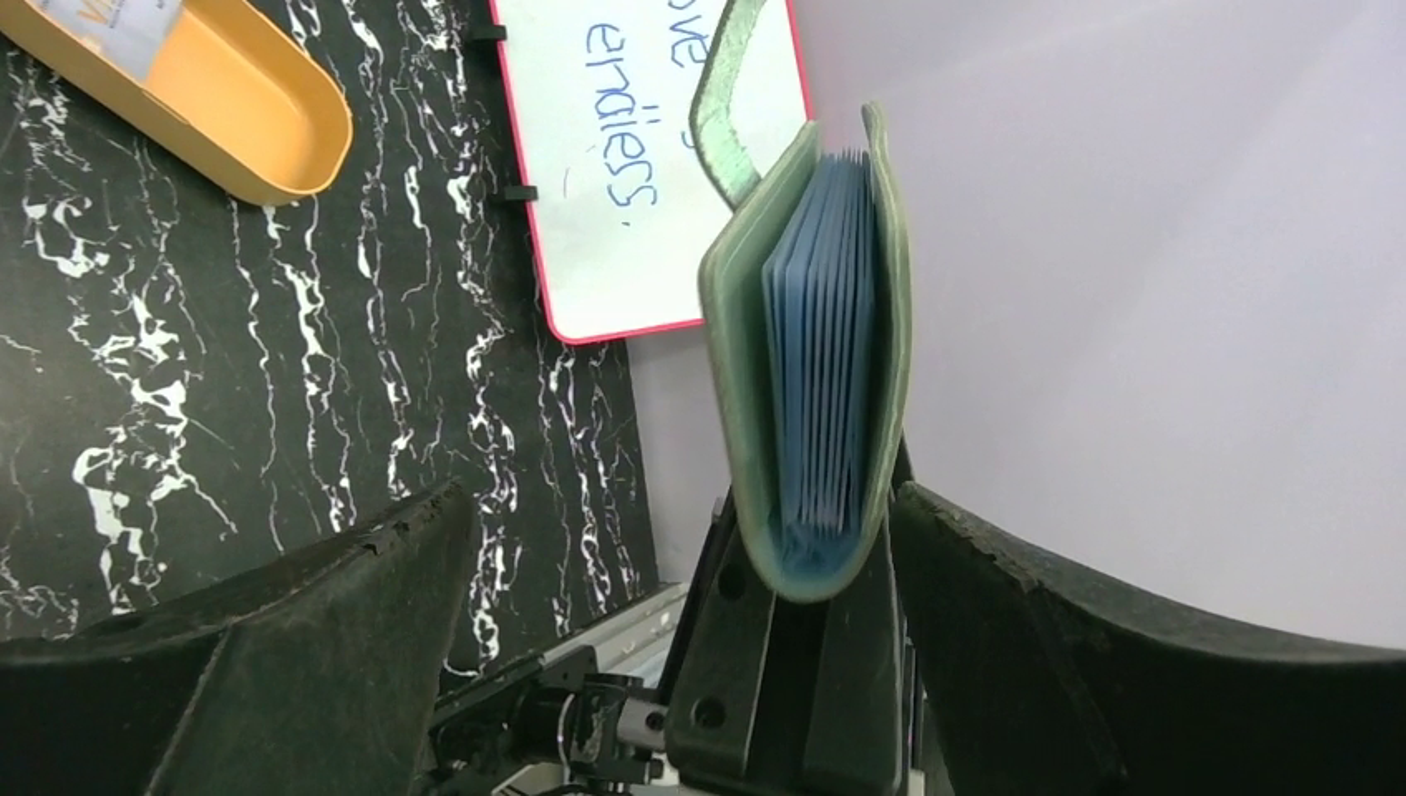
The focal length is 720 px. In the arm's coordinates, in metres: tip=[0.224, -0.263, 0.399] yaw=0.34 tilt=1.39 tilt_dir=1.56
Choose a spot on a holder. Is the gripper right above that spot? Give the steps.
Holder: at (813, 349)
Where the gripper would land: (678, 490)
Offset right in the picture ≈ -0.017 m (measured parallel to the ground, though from here the point appears right of the landing spot)
Offset up in the picture ≈ 0.019 m
Picture right, in the arm's axes = (cos(yaw), sin(yaw)) = (cos(0.34), sin(0.34)) = (0.943, 0.333)
Picture up, in the arm's axes = (-sin(yaw), cos(yaw)) = (-0.333, 0.943)
Move = offset right * picture right + offset up * picture up = -0.017 * (0.943, 0.333) + 0.019 * (-0.333, 0.943) = (-0.022, 0.012) m
Target = tip + move = (0.224, -0.263) + (-0.022, 0.012) = (0.202, -0.251) m
Length of the move = sqrt((-0.022)^2 + 0.012^2) = 0.025 m
Lined up (within 0.02 m)? 0.025 >= 0.02, so no
